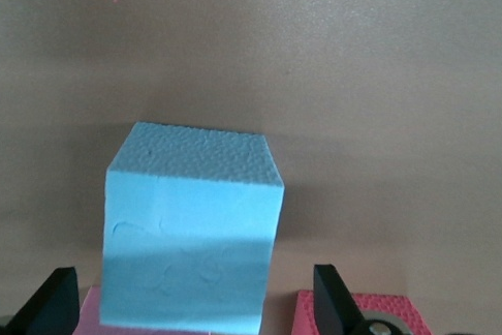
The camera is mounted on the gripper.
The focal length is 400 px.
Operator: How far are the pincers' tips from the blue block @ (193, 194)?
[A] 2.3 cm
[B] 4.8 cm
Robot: B
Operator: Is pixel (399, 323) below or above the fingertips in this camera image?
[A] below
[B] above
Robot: A
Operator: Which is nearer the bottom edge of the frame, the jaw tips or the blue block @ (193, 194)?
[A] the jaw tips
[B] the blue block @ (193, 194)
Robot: A
